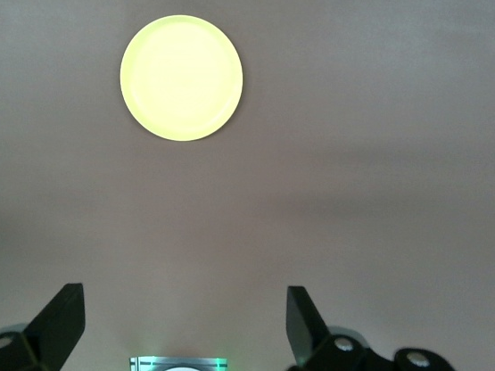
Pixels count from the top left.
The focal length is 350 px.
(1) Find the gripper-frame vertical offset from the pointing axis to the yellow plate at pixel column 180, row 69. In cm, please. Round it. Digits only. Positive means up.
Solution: 17
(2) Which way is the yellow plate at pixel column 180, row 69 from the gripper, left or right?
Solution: left
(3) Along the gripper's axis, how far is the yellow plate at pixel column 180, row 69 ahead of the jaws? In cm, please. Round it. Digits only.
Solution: 39
